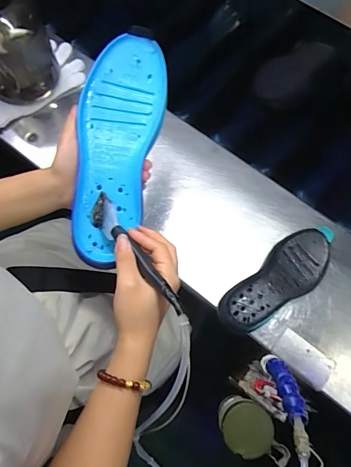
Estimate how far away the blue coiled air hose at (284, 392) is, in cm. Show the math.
Opposite edges: (274, 357), (303, 422)
Physical span ~ 8.8 cm
Span in pixels = sqrt((303 - 274)**2 + (422 - 357)**2) = 71 px
Focal length ~ 370 px
Depth = focal length * physical span / span in pixels = 370 * 8.8 / 71 = 45.9 cm
